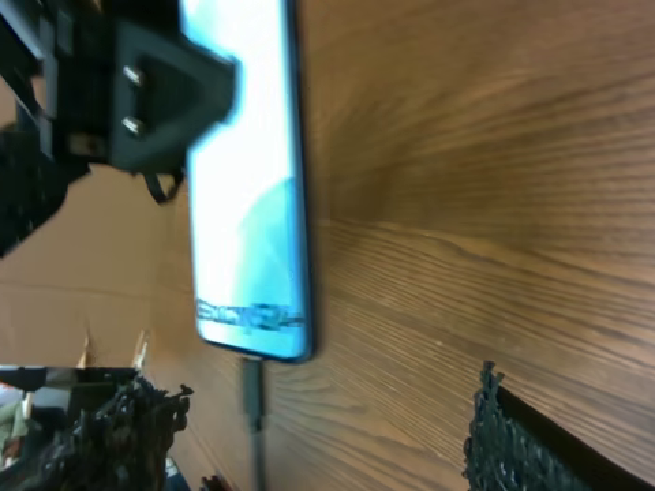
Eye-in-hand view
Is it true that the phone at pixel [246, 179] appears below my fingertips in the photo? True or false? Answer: False.
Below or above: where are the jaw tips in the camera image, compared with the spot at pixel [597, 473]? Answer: Above.
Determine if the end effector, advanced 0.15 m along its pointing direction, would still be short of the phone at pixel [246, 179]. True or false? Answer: False.
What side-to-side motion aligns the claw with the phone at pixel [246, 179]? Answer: 1.1 in left.
